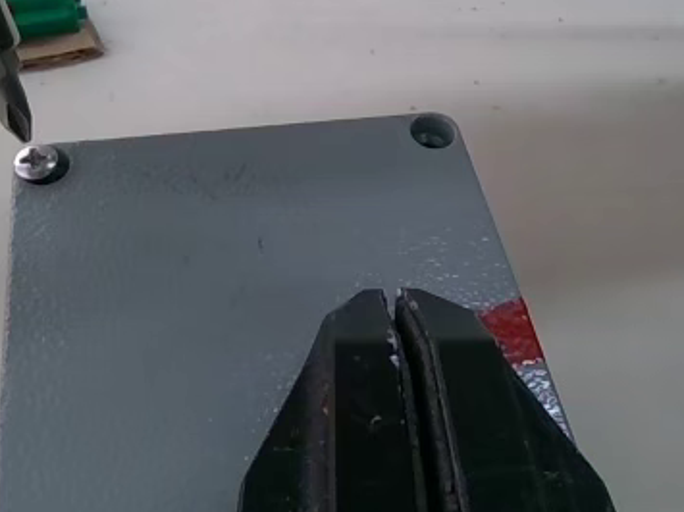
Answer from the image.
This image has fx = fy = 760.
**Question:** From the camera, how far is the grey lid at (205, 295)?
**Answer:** 108 millimetres

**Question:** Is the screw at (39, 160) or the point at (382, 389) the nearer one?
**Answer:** The point at (382, 389)

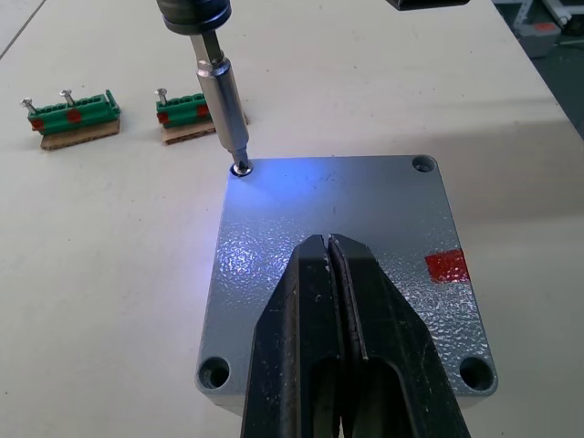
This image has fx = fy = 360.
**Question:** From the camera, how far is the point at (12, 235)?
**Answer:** 177 millimetres

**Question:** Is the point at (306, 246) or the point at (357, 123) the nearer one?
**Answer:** The point at (306, 246)

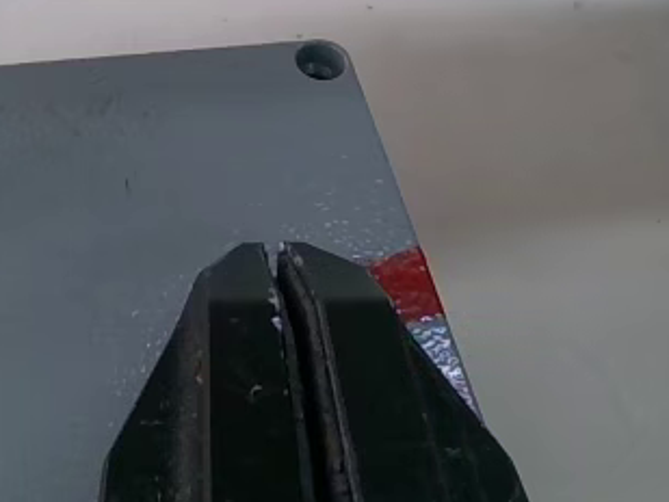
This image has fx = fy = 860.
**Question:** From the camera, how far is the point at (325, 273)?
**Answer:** 89 millimetres

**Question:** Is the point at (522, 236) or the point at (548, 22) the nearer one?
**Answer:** The point at (522, 236)

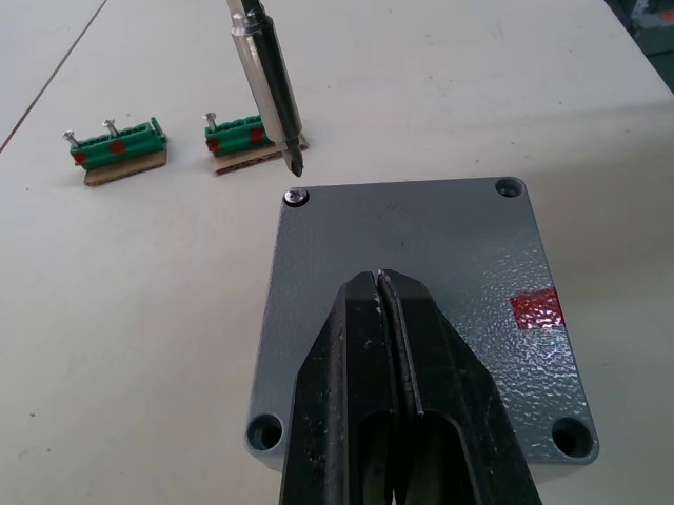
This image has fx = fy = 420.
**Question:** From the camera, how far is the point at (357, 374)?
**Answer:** 63 millimetres

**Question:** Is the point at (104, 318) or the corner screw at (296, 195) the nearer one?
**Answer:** The corner screw at (296, 195)

